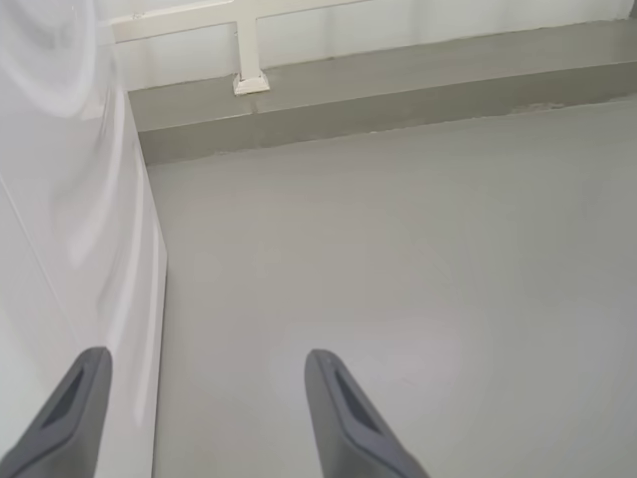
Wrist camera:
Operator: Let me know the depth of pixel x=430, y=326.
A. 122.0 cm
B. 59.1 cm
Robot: B. 59.1 cm
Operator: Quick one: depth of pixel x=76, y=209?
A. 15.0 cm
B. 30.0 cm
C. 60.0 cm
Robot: B. 30.0 cm
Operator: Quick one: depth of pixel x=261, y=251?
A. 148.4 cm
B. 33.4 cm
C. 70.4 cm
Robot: C. 70.4 cm
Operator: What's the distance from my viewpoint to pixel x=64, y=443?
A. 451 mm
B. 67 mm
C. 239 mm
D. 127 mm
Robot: B. 67 mm
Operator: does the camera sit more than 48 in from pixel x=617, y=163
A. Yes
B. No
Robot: B. No
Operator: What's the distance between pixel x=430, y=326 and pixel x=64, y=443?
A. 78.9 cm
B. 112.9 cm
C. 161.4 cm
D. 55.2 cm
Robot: D. 55.2 cm
